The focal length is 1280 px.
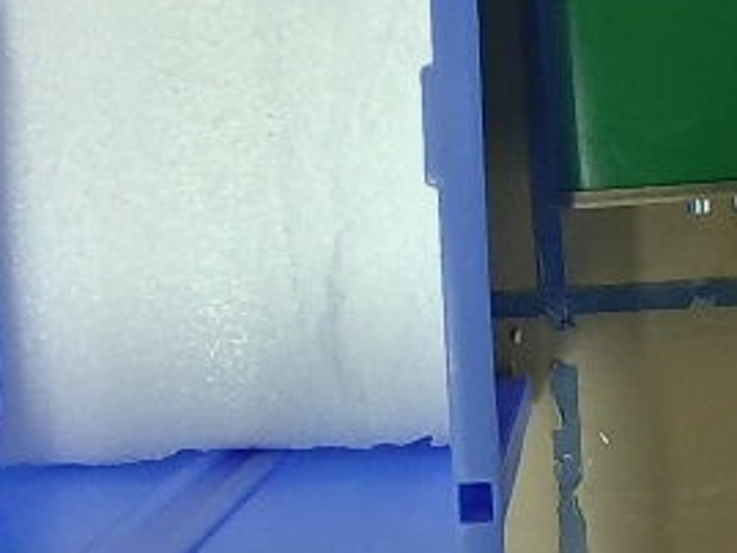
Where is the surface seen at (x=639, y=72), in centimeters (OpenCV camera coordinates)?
(8.3, -6.3, 38.8)

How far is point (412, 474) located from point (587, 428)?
0.235ft

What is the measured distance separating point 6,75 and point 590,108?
0.203m

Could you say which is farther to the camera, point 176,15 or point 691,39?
point 176,15

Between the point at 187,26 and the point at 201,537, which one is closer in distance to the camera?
the point at 201,537

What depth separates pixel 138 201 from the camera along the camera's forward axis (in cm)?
45.9

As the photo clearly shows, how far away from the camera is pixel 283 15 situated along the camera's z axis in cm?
44.2

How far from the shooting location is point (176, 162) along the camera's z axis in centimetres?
45.5

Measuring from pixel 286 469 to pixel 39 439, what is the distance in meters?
0.091

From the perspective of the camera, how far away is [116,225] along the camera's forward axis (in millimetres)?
461

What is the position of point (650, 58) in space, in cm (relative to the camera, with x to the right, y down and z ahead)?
(8.7, -6.8, 38.7)

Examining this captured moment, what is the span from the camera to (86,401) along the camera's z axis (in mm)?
472

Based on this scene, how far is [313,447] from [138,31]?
157mm

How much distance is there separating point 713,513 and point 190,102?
0.238m

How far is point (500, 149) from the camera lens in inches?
17.67

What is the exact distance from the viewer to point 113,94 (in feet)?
1.495

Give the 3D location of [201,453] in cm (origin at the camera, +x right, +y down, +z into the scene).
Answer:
(-5.8, 6.3, 47.2)

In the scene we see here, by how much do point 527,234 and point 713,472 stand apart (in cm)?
11.1

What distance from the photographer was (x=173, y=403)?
18.39 inches

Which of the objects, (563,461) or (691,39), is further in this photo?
(563,461)

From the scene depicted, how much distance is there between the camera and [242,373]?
462 millimetres
